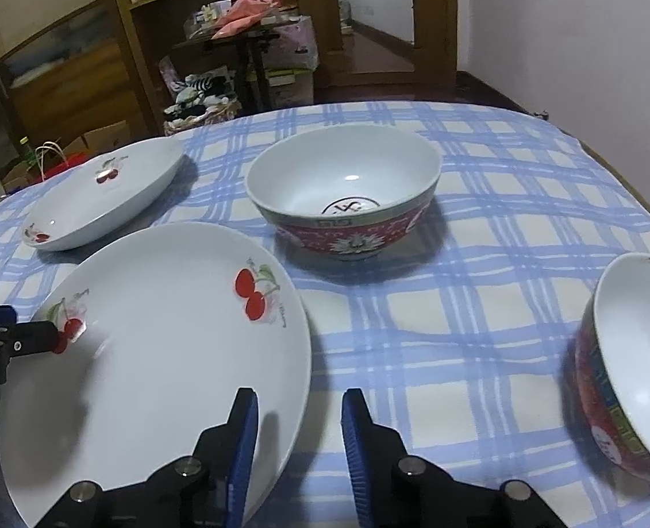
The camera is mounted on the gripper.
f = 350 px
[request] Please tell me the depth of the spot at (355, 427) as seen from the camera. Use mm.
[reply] About 94 millimeters from the camera.
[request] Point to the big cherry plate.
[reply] (163, 341)
